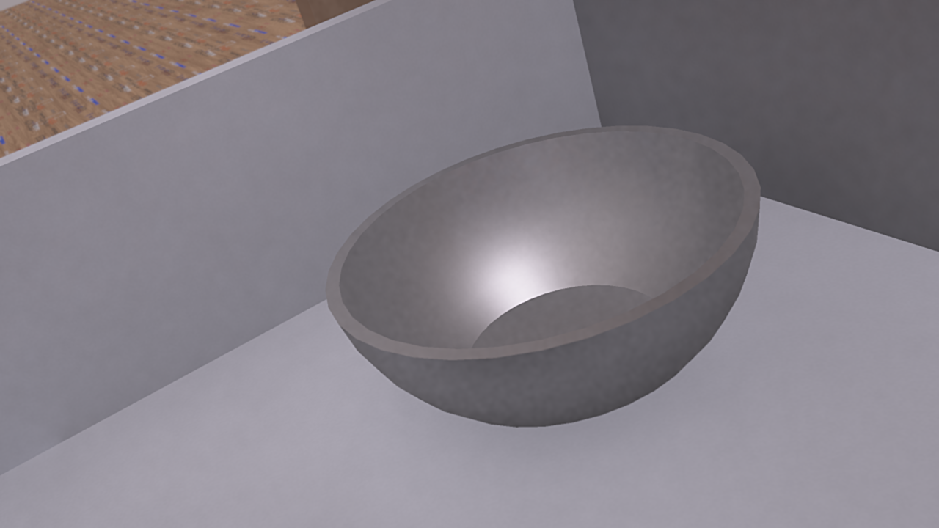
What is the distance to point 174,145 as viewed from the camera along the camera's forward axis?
0.223 meters

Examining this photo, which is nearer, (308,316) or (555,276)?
(555,276)

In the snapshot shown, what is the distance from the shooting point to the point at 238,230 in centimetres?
23.8

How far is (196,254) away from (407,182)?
0.063 metres

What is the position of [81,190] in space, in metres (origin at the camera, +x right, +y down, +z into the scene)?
(-0.094, -0.018, 0.215)

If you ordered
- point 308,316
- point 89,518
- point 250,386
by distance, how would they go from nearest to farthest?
point 89,518 → point 250,386 → point 308,316

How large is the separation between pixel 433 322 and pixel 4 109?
1.924 m

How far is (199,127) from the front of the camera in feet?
0.736

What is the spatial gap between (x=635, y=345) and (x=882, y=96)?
0.088 meters

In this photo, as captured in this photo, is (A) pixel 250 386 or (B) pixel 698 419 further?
(A) pixel 250 386

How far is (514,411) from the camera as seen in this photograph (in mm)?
158

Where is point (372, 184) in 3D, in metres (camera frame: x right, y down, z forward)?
(-0.028, -0.023, 0.253)

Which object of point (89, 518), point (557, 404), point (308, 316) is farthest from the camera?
point (308, 316)

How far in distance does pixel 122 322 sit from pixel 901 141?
7.53 inches

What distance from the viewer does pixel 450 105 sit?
25.8 centimetres

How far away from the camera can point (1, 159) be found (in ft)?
0.689

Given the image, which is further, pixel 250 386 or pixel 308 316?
pixel 308 316

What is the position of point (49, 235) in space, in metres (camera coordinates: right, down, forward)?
(-0.102, -0.007, 0.214)

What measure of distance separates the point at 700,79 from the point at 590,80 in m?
0.051

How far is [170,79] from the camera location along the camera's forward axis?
163.4 cm

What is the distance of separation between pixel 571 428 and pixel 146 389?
0.401 feet

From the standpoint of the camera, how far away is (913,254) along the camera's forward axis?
19.7 cm

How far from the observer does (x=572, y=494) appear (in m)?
0.165
